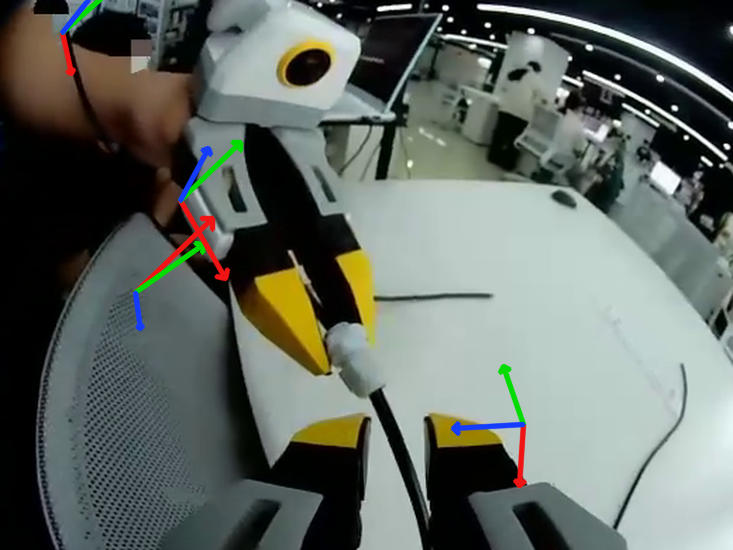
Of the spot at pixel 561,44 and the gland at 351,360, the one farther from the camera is the spot at pixel 561,44.
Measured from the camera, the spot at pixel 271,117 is 12.8 centimeters away.
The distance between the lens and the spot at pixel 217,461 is 20.2 centimeters.
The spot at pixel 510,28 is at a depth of 361.0 centimeters.
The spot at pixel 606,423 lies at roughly 26.8 centimeters from the camera.
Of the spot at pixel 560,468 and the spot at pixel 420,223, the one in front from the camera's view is the spot at pixel 560,468.
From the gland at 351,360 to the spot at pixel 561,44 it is 621.0 centimeters.
